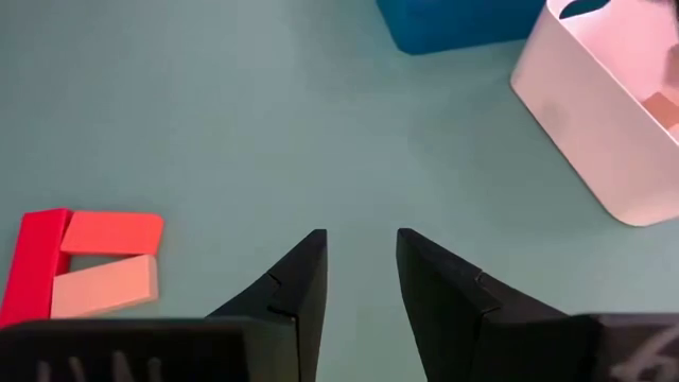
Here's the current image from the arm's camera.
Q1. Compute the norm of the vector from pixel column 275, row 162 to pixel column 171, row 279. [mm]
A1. ~118 millimeters

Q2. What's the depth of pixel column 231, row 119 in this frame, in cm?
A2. ~31.0 centimeters

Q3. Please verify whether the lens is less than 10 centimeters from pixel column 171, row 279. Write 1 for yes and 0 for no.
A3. 0

